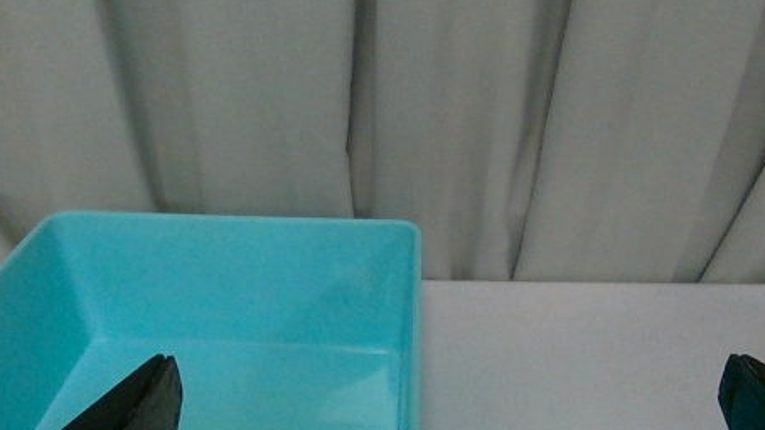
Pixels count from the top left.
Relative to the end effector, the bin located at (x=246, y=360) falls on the left.
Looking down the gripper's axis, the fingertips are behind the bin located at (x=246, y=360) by 28.0 centimetres.
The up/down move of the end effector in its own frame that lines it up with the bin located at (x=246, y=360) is 25.0 centimetres down.
